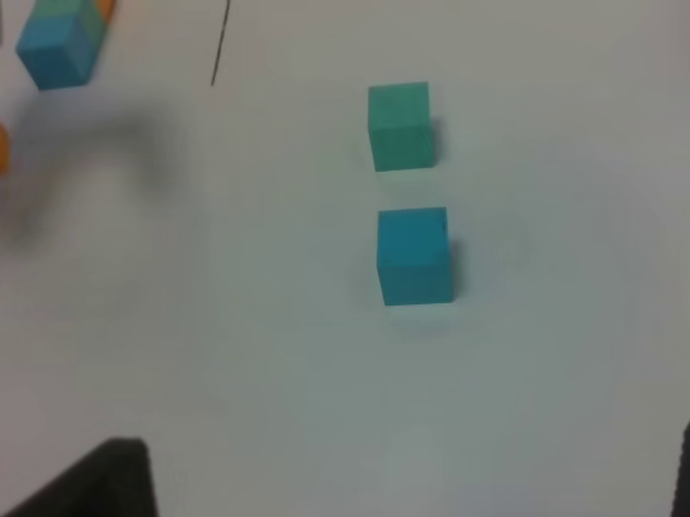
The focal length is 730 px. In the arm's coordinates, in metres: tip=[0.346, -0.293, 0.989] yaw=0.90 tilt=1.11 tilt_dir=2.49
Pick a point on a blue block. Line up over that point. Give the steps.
Blue block: pixel (412, 235)
Where the gripper would land: below the image
Error right in the image ≈ 0.015 m
Error up in the image ≈ 0.214 m
Image right, in the arm's axes = (cos(yaw), sin(yaw)) = (cos(0.90), sin(0.90)) = (0.622, 0.783)
Image up, in the arm's axes = (-sin(yaw), cos(yaw)) = (-0.783, 0.622)
Move = error right × image right + error up × image up = 0.015 × (0.622, 0.783) + 0.214 × (-0.783, 0.622) = (-0.158, 0.145) m
Goal = tip + move = (0.346, -0.293) + (-0.158, 0.145) = (0.188, -0.148) m
Distance to move = √((-0.158)² + 0.145²) = 0.214 m
Lined up to begin with (within 0.02 m)? 0.214 ≥ 0.02, so no
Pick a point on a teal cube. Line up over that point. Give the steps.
Teal cube: pixel (401, 136)
Where the gripper would land: below the image
Error right in the image ≈ 0.013 m
Error up in the image ≈ 0.302 m
Image right, in the arm's axes = (cos(yaw), sin(yaw)) = (cos(0.90), sin(0.90)) = (0.622, 0.783)
Image up, in the arm's axes = (-sin(yaw), cos(yaw)) = (-0.783, 0.622)
Move = error right × image right + error up × image up = 0.013 × (0.622, 0.783) + 0.302 × (-0.783, 0.622) = (-0.228, 0.198) m
Goal = tip + move = (0.346, -0.293) + (-0.228, 0.198) = (0.118, -0.095) m
Distance to move = √((-0.228)² + 0.198²) = 0.302 m
Lined up to begin with (within 0.02 m)? 0.302 ≥ 0.02, so no
